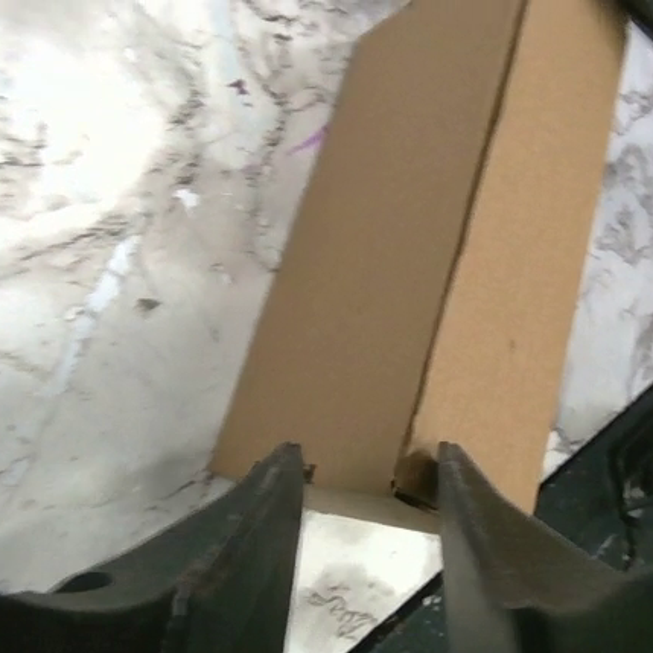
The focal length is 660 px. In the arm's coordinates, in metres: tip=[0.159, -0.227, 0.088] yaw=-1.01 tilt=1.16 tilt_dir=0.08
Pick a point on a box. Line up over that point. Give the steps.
Box: pixel (405, 358)
Where the gripper would land: (181, 447)
Offset right in the image ≈ 0.016 m
Offset up in the image ≈ 0.023 m
Image right, in the arm's axes = (cos(yaw), sin(yaw)) = (cos(-1.01), sin(-1.01)) = (0.532, -0.847)
Image up, in the arm's axes = (-sin(yaw), cos(yaw)) = (0.847, 0.532)
Move = offset right × image right + offset up × image up = 0.016 × (0.532, -0.847) + 0.023 × (0.847, 0.532) = (0.028, -0.001) m
New position = tip + move = (0.159, -0.227) + (0.028, -0.001) = (0.187, -0.228) m
Length of the move = √(0.028² + (-0.001)²) = 0.028 m
Lined up already (within 0.02 m)? 0.028 ≥ 0.02, so no
